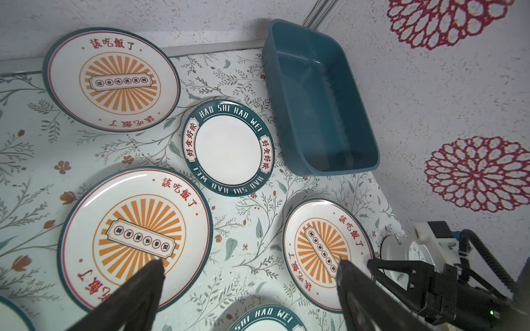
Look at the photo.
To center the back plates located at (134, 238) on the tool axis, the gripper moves 6.1 in to the left and 4.4 in down.
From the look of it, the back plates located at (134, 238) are 10.0 in from the camera.
